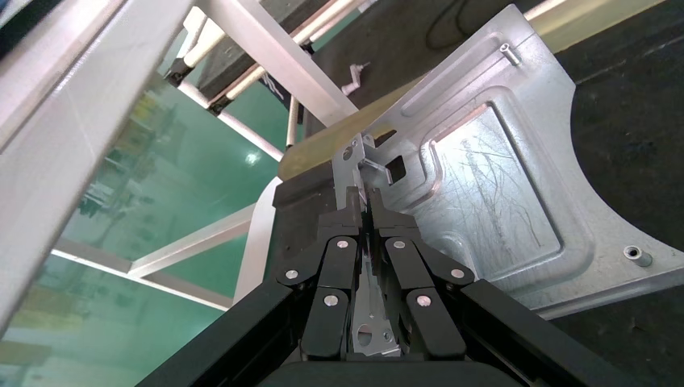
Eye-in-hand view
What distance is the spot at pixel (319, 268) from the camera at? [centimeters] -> 11.3 centimeters.
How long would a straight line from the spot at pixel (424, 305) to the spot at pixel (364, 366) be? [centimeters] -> 2.9 centimeters.
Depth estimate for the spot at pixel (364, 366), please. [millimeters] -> 70 millimeters.
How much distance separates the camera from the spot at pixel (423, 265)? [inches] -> 4.3 inches.
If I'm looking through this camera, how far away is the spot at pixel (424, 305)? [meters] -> 0.092 meters.
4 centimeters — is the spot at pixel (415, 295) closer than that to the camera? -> No.
